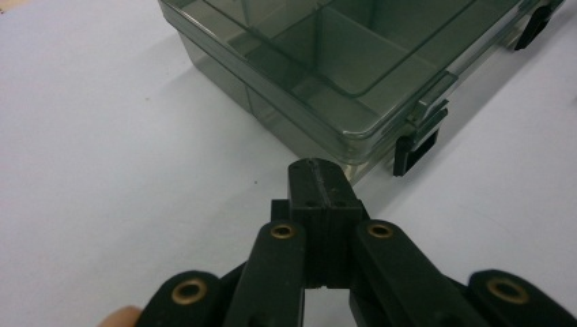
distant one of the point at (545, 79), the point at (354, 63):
The point at (545, 79).
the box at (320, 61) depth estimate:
5 in.
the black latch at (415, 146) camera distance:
5 in.
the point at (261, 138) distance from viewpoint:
6 in.
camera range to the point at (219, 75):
6 in.
